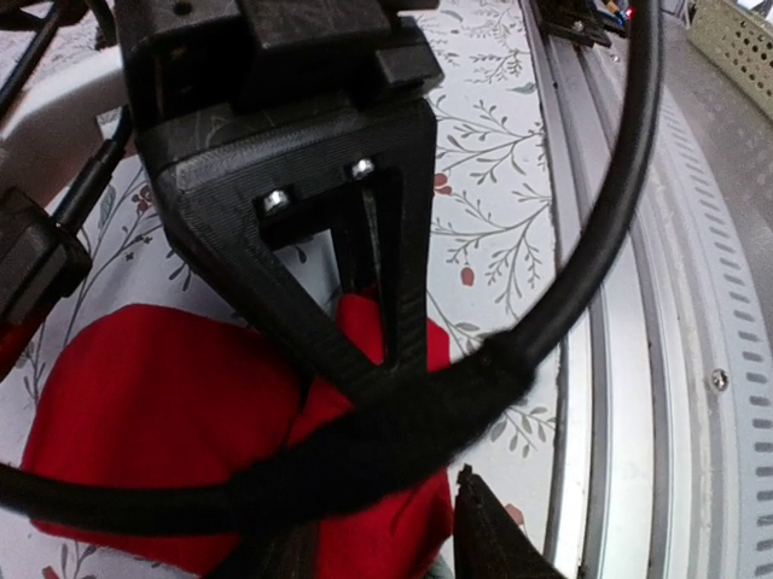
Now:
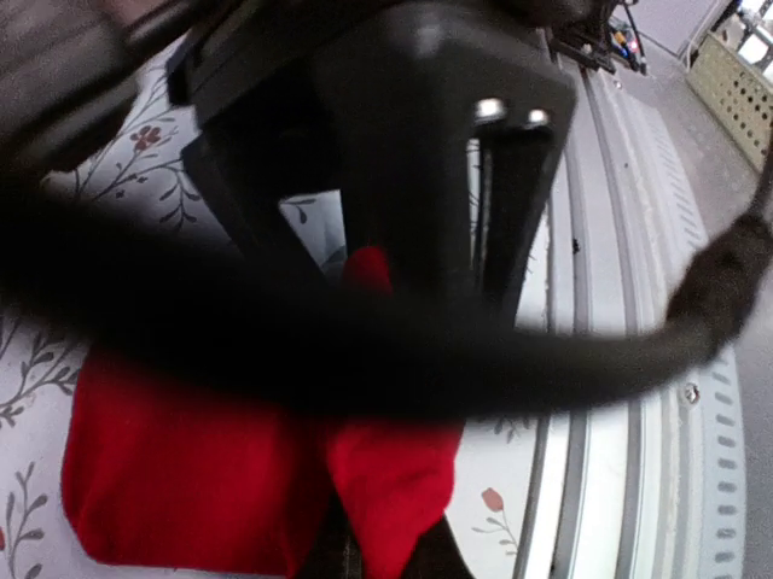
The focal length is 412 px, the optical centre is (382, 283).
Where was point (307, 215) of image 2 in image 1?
[306, 254]
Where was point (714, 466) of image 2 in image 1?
[750, 451]
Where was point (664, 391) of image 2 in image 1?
[690, 380]
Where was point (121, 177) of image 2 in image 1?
[128, 240]
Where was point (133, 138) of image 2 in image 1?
[134, 199]
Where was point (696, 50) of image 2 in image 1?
[693, 5]
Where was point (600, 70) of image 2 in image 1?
[595, 46]
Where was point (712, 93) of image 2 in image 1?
[715, 48]
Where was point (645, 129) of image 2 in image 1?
hidden
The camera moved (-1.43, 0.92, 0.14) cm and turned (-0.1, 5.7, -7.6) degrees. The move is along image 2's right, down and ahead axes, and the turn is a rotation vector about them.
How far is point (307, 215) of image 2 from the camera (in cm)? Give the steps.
Same point in image 1: (306, 254)
Lens distortion: small
Corrected for the turn = (306, 254) rotated by (0.1, -5.7, 7.6) degrees = (268, 240)
Parallax in x = 268 - 307 = -39 px
Pixels from centre = 268 - 382 = -114 px
Depth = (focal length * move right - pixels from centre * move ahead) / parallax = (412 * (-1.43) - (-114) * 0.14) / (-39) = (-589.16 - (-15.96)) / (-39) = -573.2 / (-39) = 14.7 cm
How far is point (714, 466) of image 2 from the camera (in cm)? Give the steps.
Same point in image 1: (750, 451)
Lens distortion: too large to triangulate
Depth by eye: about 12.9 cm
